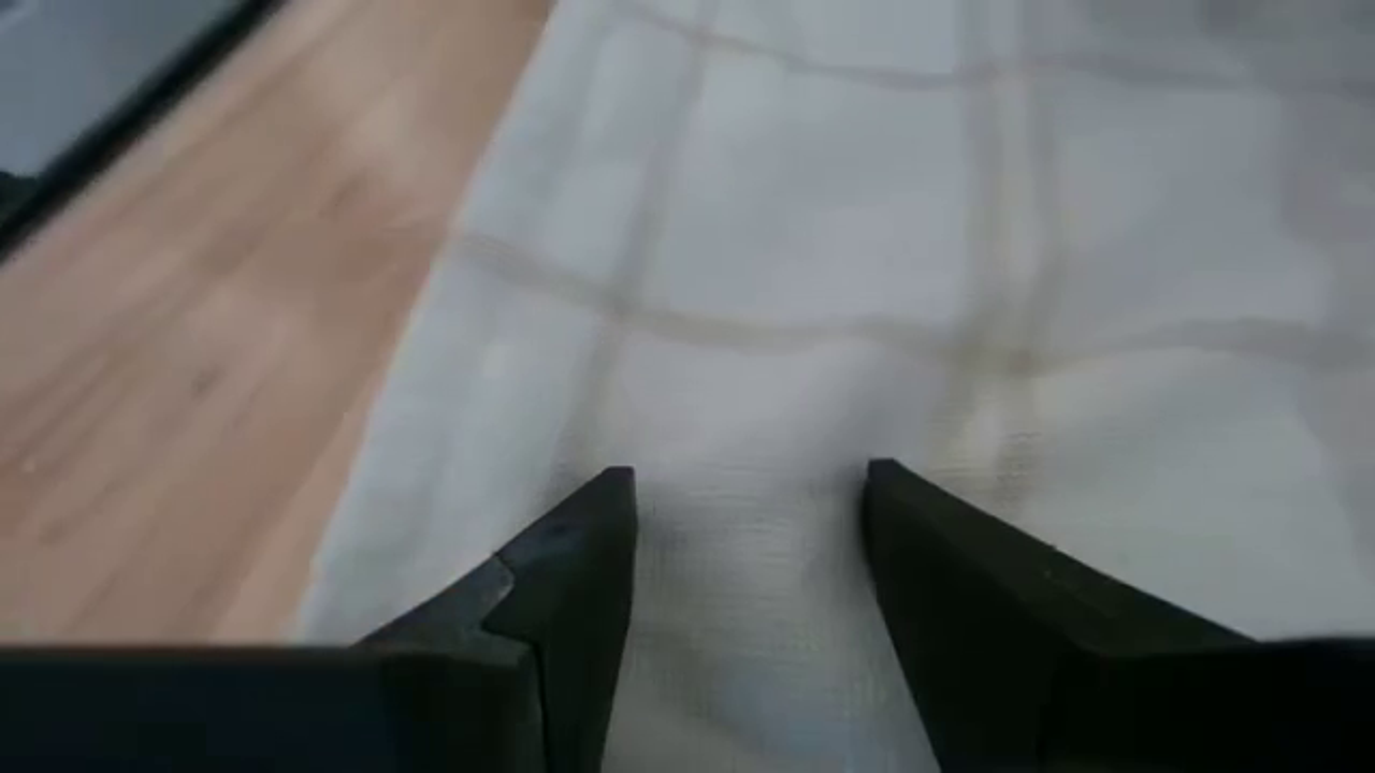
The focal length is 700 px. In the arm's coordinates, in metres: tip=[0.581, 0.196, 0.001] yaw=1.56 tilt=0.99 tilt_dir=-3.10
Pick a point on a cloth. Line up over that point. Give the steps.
Cloth: pixel (952, 235)
Spot straight below the gripper: (754, 506)
Error right in the picture ~ 0.039 m
Error up in the picture ~ 0.051 m
Picture right, in the arm's axes = (cos(yaw), sin(yaw)) = (cos(1.56), sin(1.56)) = (0.011, 1.000)
Picture up, in the arm's axes = (-sin(yaw), cos(yaw)) = (-1.000, 0.011)
Move = error right * picture right + error up * picture up = 0.039 * (0.011, 1.000) + 0.051 * (-1.000, 0.011) = (-0.051, 0.040) m
Goal = tip + move = (0.581, 0.196) + (-0.051, 0.040) = (0.530, 0.236) m
Length of the move = sqrt((-0.051)**2 + 0.040**2) = 0.065 m
Already lined up (within 0.02 m)? 0.065 >= 0.02, so no
